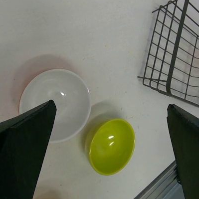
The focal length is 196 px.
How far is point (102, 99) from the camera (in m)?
0.424
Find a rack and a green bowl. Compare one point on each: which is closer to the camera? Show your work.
Rack: at (191, 53), depth ≈ 62.3 cm
Green bowl: at (112, 146), depth ≈ 42.7 cm
Depths: 42.7 < 62.3
Closer: green bowl
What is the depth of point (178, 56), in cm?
58.0
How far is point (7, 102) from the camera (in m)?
0.309
